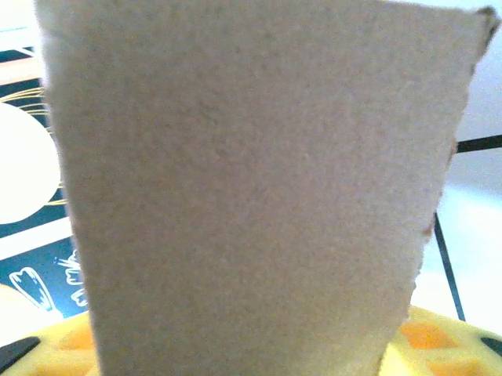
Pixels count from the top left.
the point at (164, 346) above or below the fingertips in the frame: below
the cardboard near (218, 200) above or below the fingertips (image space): above
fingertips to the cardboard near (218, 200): 5.7 centimeters
